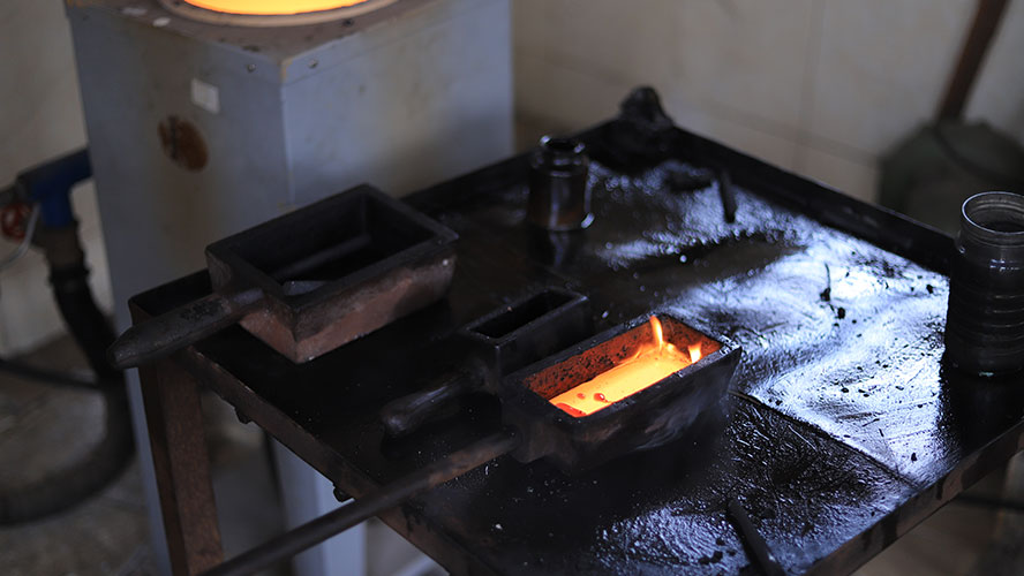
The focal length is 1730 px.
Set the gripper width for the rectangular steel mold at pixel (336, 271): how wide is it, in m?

0.1 m

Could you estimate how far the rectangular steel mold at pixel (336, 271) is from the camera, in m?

1.3 m

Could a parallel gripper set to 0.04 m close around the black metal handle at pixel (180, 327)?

Yes

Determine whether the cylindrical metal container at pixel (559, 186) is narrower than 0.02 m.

No

